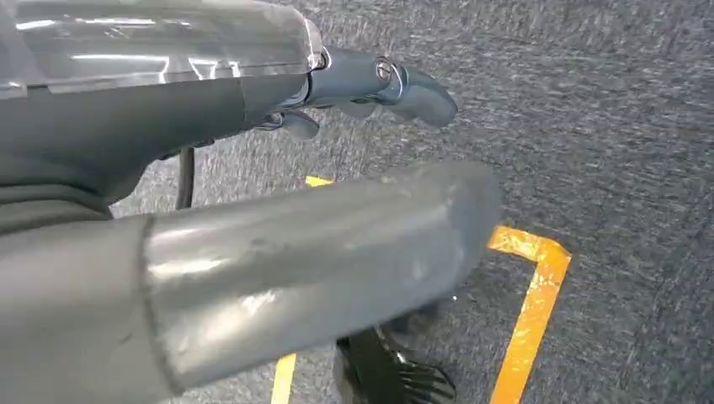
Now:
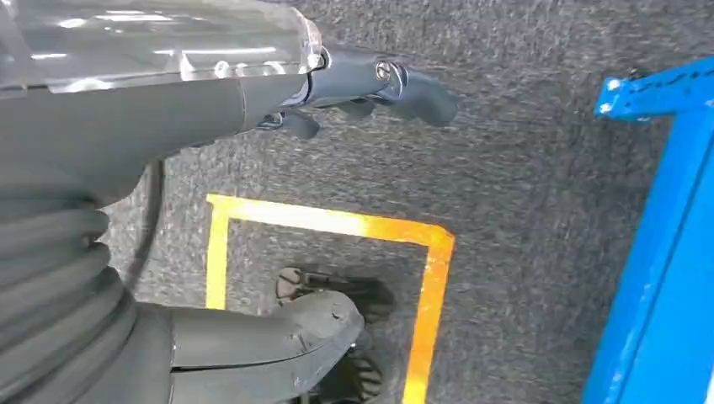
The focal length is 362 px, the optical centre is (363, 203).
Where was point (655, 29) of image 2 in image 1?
out of view
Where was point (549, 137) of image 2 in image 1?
out of view
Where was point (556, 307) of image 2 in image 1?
[703, 365]
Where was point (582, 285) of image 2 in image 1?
out of view
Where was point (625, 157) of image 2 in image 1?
out of view
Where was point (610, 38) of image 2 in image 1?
out of view
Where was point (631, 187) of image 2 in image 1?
out of view
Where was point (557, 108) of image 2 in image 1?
out of view
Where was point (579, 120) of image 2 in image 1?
out of view
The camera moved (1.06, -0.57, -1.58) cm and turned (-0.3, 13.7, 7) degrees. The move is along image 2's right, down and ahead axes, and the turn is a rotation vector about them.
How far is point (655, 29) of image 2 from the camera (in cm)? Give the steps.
Match in image 1: out of view, so can't triangulate
Estimated depth ~ 23.6 cm
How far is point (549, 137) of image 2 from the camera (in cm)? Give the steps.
Match in image 1: out of view, so can't triangulate
Estimated depth ~ 25.9 cm
